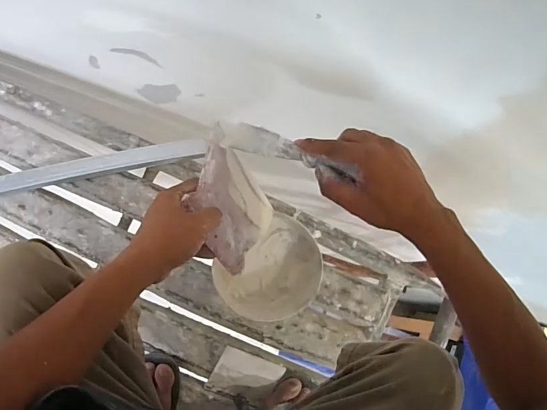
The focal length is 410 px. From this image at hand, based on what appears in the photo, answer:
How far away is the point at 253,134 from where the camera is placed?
1.485 ft

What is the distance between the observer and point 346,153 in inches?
15.53

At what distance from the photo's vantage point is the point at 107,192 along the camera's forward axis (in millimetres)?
652

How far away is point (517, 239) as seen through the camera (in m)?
0.731

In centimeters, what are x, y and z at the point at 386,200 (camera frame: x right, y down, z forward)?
(10.5, -0.5, 37.0)

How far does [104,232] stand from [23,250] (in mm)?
344

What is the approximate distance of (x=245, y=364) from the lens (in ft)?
2.131

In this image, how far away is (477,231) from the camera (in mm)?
745

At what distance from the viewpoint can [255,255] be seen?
27.09 inches

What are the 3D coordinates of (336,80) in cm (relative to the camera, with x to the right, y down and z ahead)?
(8.0, -15.1, 48.3)

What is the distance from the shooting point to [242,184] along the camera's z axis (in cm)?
51.2

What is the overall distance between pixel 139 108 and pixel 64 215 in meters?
0.322

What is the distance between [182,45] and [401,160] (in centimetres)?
37.9

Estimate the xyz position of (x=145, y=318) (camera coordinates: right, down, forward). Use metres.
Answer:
(-0.209, 0.188, 0.637)

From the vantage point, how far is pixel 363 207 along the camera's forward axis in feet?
1.253
